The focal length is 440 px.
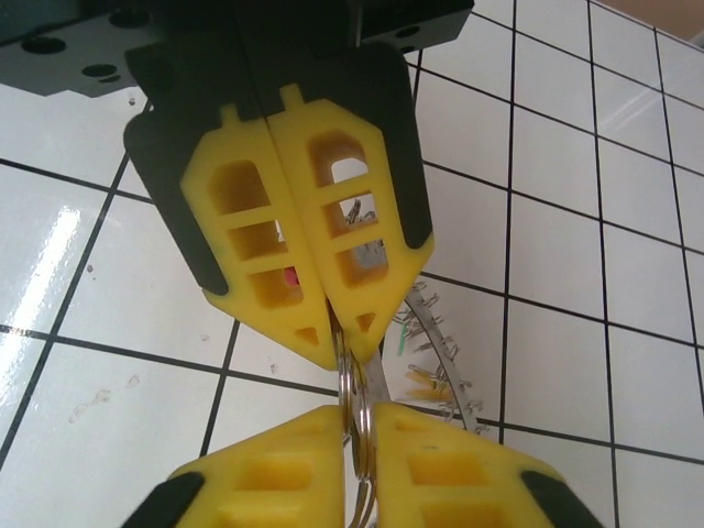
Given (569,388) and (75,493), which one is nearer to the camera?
(75,493)

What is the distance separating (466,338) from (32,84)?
299 millimetres

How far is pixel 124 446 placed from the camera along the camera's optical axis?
244mm

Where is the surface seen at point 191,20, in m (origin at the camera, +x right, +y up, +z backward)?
(-0.028, 0.043, -0.075)

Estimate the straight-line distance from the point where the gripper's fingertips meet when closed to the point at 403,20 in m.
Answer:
0.097

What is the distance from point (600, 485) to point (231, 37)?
0.381 m

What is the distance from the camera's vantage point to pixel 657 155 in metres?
0.462

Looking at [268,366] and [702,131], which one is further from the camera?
[702,131]

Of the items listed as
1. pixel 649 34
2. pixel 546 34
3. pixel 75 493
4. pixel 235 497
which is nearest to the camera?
pixel 235 497

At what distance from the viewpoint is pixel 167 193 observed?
8.4 centimetres

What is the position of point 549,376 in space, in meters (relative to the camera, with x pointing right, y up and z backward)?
(0.155, -0.085, -0.339)

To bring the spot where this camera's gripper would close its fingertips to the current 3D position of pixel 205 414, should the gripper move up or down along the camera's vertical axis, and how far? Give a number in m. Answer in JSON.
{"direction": "down", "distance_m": 0.054}

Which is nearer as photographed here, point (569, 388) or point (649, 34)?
point (569, 388)

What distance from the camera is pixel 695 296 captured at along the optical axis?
41.3 centimetres

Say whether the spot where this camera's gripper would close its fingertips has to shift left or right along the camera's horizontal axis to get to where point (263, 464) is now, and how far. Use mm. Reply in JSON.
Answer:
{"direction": "left", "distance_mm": 16}

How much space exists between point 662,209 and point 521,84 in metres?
0.192

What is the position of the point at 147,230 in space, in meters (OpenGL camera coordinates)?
(-0.134, 0.025, -0.285)

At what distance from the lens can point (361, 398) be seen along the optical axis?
0.099m

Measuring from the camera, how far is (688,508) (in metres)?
0.338

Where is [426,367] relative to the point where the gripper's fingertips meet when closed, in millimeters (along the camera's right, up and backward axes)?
(51, -37, -218)

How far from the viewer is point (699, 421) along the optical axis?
368 millimetres

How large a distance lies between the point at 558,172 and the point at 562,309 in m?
0.137

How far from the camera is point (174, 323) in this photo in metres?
0.272

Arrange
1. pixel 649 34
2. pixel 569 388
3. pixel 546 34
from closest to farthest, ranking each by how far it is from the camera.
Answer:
pixel 569 388 → pixel 546 34 → pixel 649 34

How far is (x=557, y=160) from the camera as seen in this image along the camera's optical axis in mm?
416

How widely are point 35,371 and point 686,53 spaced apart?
74.6 centimetres

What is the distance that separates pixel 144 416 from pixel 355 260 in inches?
8.45
